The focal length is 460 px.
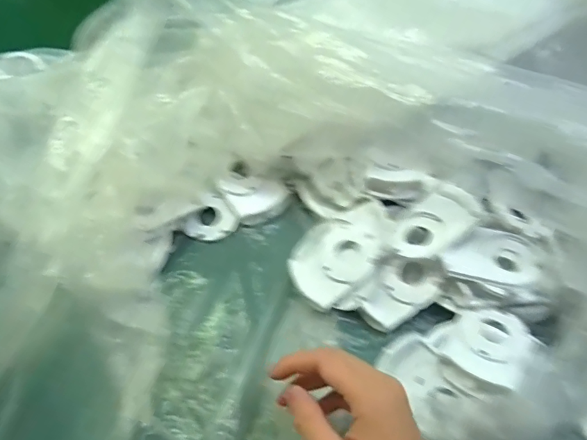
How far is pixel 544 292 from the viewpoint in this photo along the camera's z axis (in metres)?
0.40

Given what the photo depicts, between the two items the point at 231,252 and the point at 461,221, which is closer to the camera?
the point at 461,221

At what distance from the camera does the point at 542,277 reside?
1.268ft

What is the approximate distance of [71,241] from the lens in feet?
1.21

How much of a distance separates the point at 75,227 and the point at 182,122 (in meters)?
0.13

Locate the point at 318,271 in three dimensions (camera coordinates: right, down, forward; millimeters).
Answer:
(23, 47, 420)

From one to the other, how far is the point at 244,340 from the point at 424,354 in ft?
0.50

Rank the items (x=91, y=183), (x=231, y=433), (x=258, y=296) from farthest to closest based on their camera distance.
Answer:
(x=258, y=296)
(x=91, y=183)
(x=231, y=433)

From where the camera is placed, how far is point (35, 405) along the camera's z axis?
0.36 metres

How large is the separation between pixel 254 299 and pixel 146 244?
11.4 centimetres

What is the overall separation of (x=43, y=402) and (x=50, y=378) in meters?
0.02

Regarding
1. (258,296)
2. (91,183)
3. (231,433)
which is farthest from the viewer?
(258,296)

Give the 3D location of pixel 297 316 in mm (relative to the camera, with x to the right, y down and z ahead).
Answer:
(3, 86, 407)

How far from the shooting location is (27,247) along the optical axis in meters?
0.37

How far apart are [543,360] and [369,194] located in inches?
7.94

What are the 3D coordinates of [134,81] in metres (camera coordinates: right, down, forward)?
(-0.141, -0.123, 0.406)

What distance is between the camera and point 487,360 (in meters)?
0.37

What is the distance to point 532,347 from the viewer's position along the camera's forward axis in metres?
0.37

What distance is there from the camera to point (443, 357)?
1.205 ft

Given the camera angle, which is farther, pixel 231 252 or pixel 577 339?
pixel 231 252

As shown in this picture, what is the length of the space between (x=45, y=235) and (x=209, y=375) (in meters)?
0.18

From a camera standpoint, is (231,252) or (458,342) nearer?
(458,342)

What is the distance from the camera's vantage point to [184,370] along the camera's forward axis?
0.39 metres
